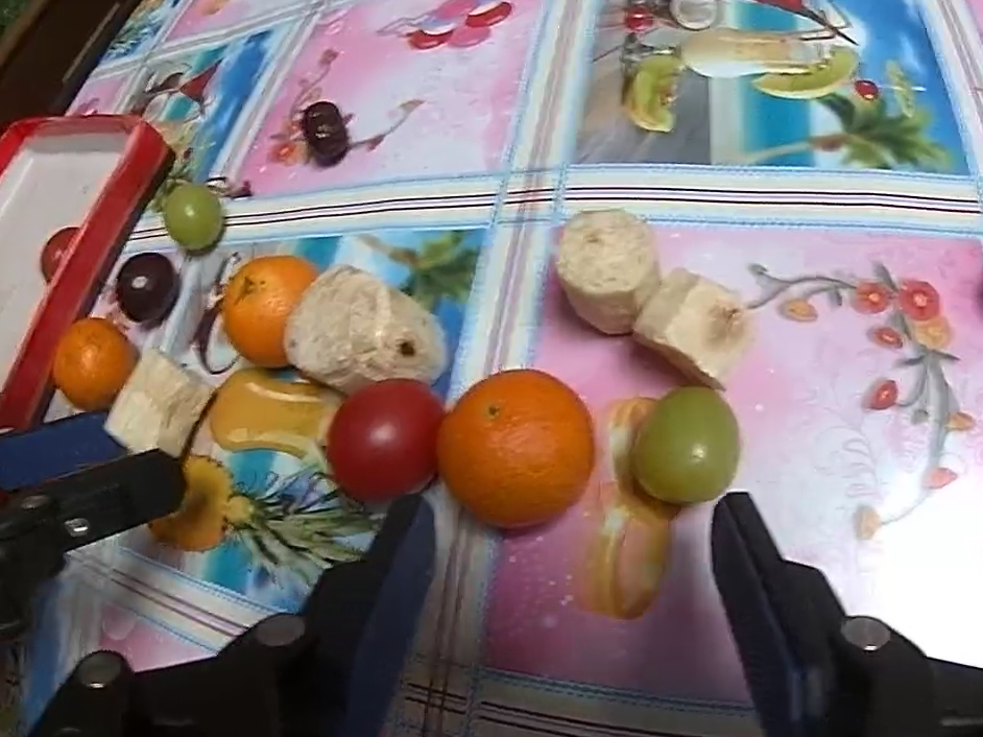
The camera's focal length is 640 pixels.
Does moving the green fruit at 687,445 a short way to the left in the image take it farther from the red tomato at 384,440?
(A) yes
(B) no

B

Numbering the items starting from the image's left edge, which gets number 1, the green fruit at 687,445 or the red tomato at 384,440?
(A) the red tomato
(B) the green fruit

A

